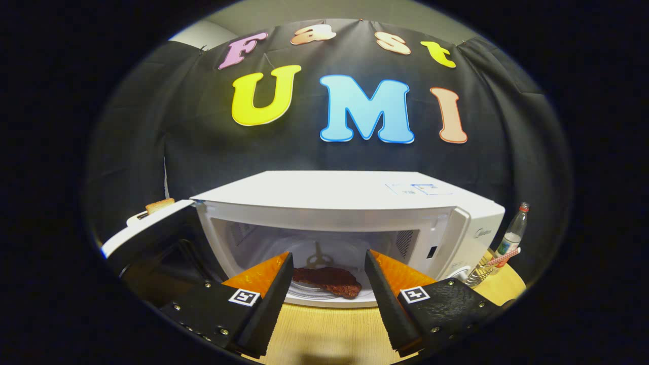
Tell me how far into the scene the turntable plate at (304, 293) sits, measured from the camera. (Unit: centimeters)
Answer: 23 cm
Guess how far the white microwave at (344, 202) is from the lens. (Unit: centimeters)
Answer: 15 cm
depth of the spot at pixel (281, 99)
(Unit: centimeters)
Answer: 53 cm
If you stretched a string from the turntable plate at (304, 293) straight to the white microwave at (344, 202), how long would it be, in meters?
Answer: 0.21 m
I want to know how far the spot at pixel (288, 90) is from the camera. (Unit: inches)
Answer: 21 in
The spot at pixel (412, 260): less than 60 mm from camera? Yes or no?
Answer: No
